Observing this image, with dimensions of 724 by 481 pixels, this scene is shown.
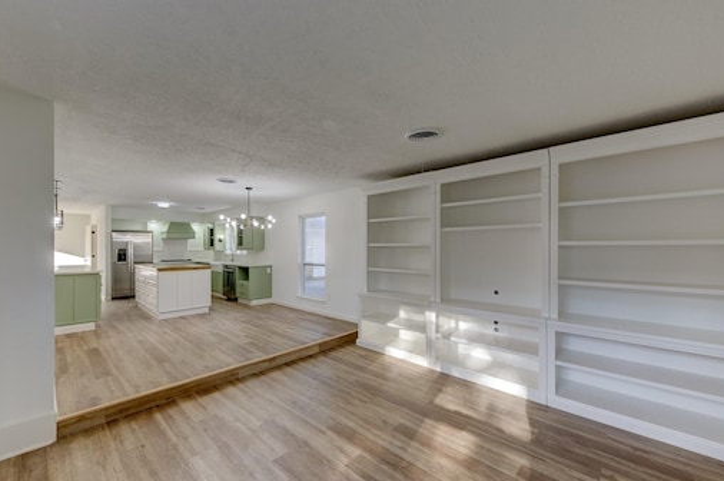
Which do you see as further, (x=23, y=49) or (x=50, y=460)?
(x=50, y=460)

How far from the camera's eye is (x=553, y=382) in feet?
9.54

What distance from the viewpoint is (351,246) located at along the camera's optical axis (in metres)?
5.54

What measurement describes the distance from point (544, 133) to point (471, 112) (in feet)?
3.01

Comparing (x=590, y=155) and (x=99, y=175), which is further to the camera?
(x=99, y=175)

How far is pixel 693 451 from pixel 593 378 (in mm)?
769

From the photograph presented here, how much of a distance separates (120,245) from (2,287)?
6405 millimetres

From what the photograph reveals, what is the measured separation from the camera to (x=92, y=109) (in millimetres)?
2160

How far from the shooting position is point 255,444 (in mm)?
2075

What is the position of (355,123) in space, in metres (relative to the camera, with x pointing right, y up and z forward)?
(-0.08, 0.94, 2.63)

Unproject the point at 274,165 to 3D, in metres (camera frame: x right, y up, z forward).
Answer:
(-1.10, 0.90, 3.79)

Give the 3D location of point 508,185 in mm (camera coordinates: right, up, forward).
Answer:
(1615, 601, 3811)

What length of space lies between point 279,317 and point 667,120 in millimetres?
5420

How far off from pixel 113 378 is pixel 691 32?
15.4ft

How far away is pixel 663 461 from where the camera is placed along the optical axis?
7.29 feet

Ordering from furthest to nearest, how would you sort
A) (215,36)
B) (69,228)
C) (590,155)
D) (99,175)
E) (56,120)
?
(69,228)
(99,175)
(590,155)
(56,120)
(215,36)

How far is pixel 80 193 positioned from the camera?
5.16 meters

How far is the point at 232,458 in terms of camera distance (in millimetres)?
1913

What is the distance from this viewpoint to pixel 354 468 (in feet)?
6.27

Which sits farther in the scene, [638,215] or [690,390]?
[638,215]

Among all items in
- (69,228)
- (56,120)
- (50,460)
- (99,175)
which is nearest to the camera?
(50,460)

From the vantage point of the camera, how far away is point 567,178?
331 centimetres

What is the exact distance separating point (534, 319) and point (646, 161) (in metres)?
1.64
